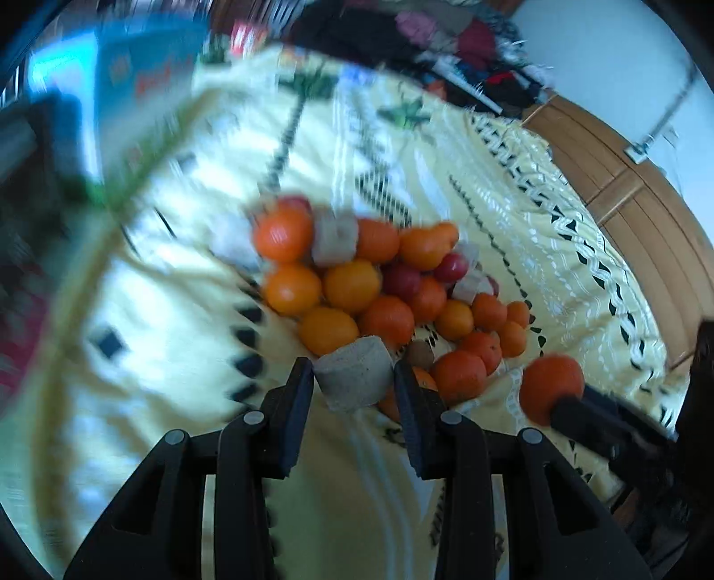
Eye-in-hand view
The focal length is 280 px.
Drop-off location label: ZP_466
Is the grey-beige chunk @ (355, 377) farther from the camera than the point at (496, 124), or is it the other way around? The point at (496, 124)
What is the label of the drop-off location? The drop-off location label is ZP_466.
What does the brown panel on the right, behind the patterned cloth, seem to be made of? Wood
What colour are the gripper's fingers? Black
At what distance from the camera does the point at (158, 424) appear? 10.2 cm
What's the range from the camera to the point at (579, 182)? 76.4 cm
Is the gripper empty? No, it is holding a pale chunk between its fingers.
